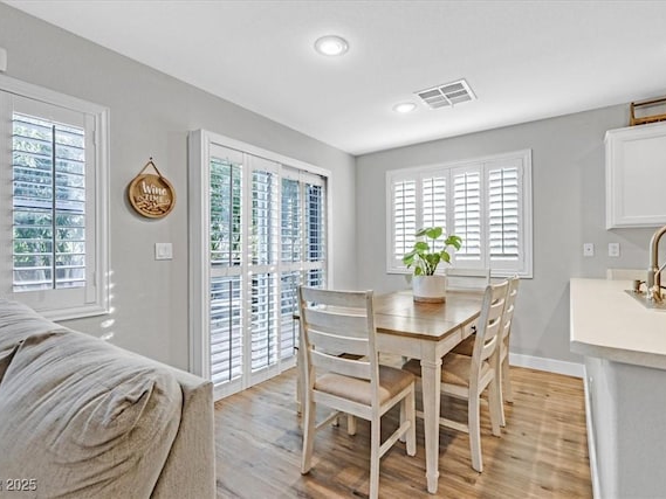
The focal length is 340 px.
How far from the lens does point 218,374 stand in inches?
109

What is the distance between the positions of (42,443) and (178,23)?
2.12 m

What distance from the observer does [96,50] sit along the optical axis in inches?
85.1

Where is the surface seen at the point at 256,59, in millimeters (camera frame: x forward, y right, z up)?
(2304, -509, 1287)

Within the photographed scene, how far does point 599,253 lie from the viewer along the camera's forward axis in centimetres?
297

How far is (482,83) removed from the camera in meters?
2.58

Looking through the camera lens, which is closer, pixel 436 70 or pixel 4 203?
pixel 4 203

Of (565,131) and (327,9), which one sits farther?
(565,131)

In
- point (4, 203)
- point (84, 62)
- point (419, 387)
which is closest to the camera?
point (4, 203)

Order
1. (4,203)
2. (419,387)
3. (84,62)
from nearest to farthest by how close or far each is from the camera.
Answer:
1. (4,203)
2. (84,62)
3. (419,387)

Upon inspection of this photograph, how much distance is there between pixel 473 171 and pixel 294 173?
6.32 feet

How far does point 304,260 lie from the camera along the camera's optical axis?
3.68 m

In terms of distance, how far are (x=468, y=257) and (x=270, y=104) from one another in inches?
99.4

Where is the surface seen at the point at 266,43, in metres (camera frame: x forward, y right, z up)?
(2.13, -0.41, 1.28)

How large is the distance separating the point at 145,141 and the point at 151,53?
568 mm

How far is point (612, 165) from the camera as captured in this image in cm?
269

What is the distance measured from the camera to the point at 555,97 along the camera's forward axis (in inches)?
110

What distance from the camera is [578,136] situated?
3.06 metres

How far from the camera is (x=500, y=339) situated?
7.02ft

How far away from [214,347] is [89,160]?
1.55 m

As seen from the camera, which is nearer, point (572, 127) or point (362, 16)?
point (362, 16)

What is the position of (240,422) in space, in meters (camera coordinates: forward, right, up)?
(2.39, -0.64, -1.21)

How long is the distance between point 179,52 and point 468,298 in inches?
106
